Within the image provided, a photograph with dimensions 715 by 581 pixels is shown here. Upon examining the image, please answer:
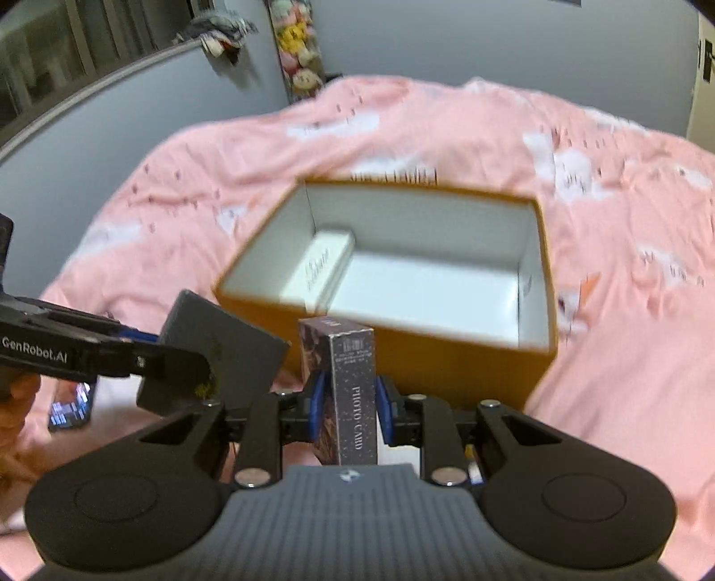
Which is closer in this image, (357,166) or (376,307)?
(376,307)

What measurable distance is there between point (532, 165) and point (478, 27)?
1.513 m

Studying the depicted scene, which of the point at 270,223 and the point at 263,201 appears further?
the point at 263,201

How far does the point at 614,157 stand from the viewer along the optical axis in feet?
1.656

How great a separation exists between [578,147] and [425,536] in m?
0.737

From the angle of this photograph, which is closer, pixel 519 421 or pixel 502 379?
pixel 519 421

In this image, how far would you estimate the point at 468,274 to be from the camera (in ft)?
1.382

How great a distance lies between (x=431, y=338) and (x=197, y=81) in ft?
5.870

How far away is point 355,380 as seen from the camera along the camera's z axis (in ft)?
0.414

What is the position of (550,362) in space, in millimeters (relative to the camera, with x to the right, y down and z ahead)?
(147, 46, 214)

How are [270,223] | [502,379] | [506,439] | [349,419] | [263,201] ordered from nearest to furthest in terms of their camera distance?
[506,439] → [349,419] → [502,379] → [270,223] → [263,201]

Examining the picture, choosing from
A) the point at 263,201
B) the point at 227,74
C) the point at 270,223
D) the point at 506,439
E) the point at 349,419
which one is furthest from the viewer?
the point at 227,74

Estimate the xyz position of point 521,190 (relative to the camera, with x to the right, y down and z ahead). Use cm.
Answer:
(26.7, -17.4, 45.8)

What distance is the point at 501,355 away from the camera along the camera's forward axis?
8.94 inches

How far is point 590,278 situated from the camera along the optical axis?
0.346 metres

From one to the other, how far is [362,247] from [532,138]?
382mm

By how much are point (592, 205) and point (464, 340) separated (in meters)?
0.433

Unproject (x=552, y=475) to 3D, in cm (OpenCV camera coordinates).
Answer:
(3.8, 3.3, 4.9)

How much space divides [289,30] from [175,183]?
1726mm

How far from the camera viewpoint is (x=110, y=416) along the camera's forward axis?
0.236 metres

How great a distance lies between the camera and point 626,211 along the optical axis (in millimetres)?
427

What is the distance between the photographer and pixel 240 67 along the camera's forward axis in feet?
4.953

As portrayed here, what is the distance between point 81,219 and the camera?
1.021 meters
